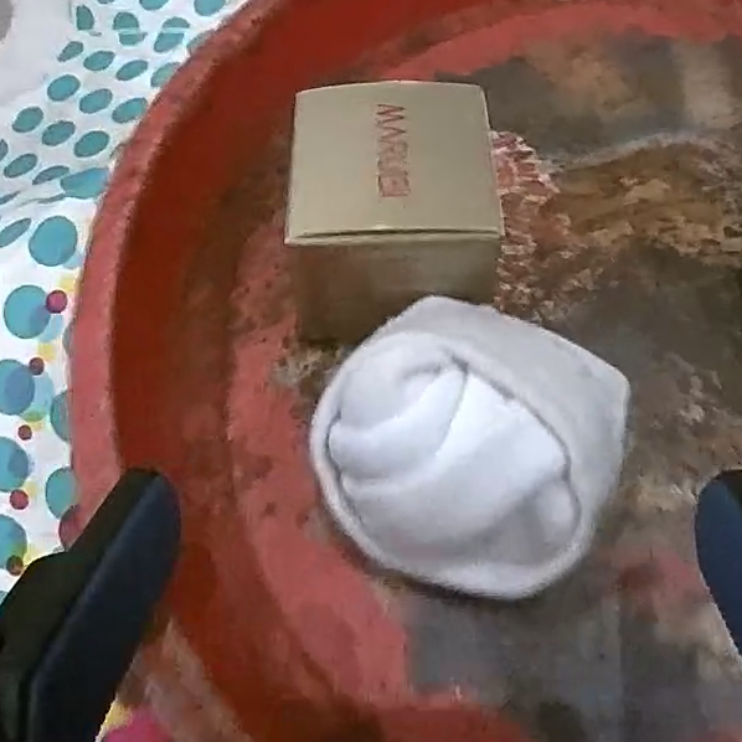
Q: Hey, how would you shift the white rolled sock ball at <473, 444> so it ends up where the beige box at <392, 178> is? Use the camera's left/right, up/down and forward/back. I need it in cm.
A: Left: 1.5 centimetres, then up: 4.8 centimetres, then forward: 3.3 centimetres
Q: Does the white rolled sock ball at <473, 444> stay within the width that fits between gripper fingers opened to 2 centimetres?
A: No
